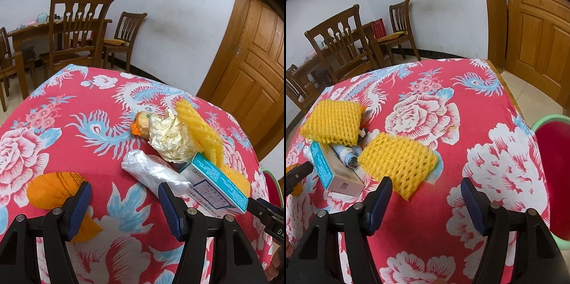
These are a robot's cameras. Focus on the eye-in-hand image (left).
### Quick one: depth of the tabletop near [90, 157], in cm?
I'd say 14.7 centimeters.

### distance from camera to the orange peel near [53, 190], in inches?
I'd estimate 3.9 inches.

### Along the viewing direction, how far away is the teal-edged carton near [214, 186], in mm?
Somewhere near 113 millimeters.

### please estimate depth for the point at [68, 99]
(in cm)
It's about 20.4 centimeters away.

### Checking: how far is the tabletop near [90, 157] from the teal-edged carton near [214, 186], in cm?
Best guess: 13.8 centimeters.

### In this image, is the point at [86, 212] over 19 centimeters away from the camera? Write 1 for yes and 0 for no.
0

